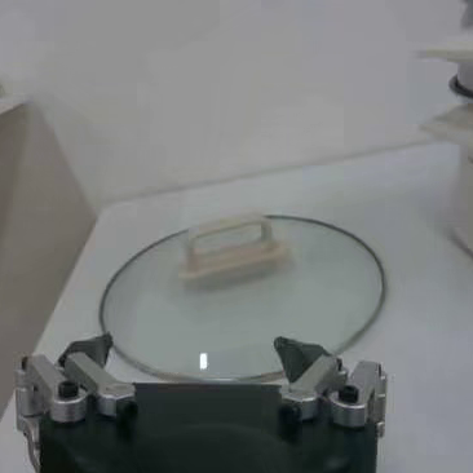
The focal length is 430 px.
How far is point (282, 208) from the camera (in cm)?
56.4
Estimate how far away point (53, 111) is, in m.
0.66
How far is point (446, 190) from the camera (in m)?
0.51
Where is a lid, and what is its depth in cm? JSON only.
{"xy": [242, 291], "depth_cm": 41.7}
